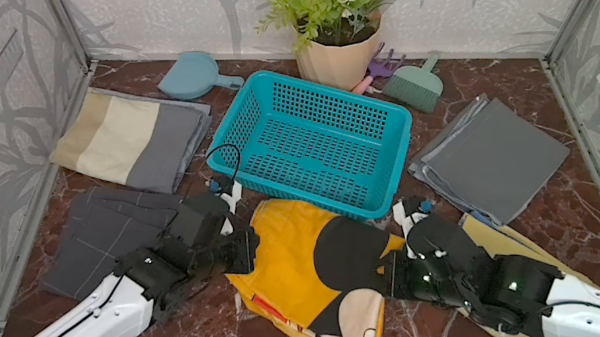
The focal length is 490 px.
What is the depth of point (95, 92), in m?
1.117
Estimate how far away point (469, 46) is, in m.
1.265
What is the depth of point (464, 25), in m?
1.216
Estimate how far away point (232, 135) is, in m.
0.998
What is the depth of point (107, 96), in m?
1.111
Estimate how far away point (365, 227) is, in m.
0.875
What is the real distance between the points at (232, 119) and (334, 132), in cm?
22.6
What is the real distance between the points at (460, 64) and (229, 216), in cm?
79.1
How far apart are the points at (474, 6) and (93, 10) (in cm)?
89.9
